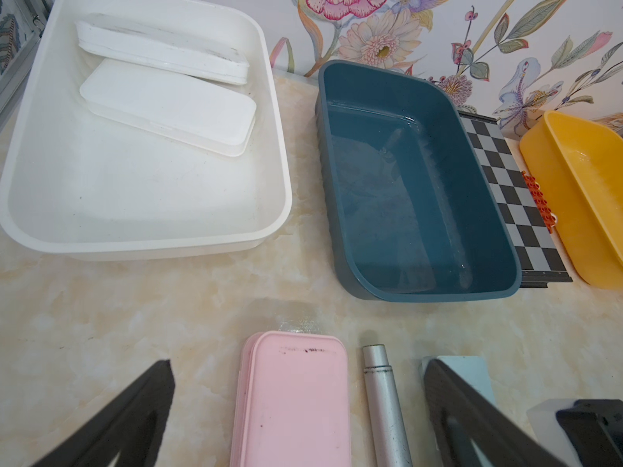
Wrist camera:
- I'm trying to figure out if the point at (285, 318) or the point at (433, 165) is closer to the camera. Which?
(A) the point at (285, 318) (B) the point at (433, 165)
- A
- Between the point at (536, 183) and the point at (53, 43), which is further from where the shot was taken?
(A) the point at (53, 43) (B) the point at (536, 183)
- B
- How far is it from the point at (53, 43) over to the point at (604, 60)?
(A) 468 millimetres (B) 864 millimetres
- B
